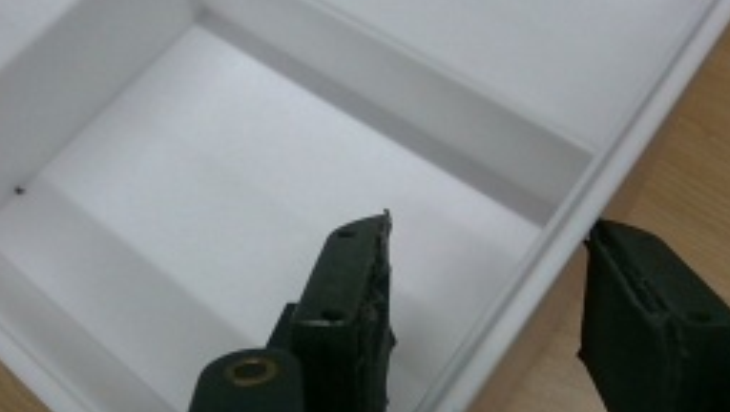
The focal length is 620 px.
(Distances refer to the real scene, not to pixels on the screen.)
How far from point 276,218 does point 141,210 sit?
0.081 ft

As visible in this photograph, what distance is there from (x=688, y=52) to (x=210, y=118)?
8.7 cm

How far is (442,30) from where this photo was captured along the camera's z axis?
0.456 ft

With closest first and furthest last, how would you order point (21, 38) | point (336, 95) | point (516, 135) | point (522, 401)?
point (516, 135) → point (336, 95) → point (21, 38) → point (522, 401)

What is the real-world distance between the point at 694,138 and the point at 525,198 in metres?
0.165

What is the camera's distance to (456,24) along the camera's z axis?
0.455ft

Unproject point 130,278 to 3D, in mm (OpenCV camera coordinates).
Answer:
(-38, 12, 107)

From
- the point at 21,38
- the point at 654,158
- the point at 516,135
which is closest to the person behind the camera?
the point at 516,135

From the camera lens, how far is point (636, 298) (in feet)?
0.238

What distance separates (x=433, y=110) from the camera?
126 millimetres

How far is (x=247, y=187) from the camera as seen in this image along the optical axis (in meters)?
0.115

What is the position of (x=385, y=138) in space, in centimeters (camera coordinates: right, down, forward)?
(0.4, -1.3, 12.5)

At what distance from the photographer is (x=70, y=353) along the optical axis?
0.090 m

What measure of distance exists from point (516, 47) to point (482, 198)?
1.71 inches

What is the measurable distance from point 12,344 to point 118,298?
0.080 feet

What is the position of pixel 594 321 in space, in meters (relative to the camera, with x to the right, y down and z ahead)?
(0.032, 0.016, 0.085)

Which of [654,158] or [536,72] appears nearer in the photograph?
[536,72]

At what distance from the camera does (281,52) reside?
0.137 metres

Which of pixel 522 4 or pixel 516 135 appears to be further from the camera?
pixel 522 4

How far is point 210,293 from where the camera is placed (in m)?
0.105

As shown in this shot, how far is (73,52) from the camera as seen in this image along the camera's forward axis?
0.382ft

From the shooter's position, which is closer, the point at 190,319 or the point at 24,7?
the point at 190,319
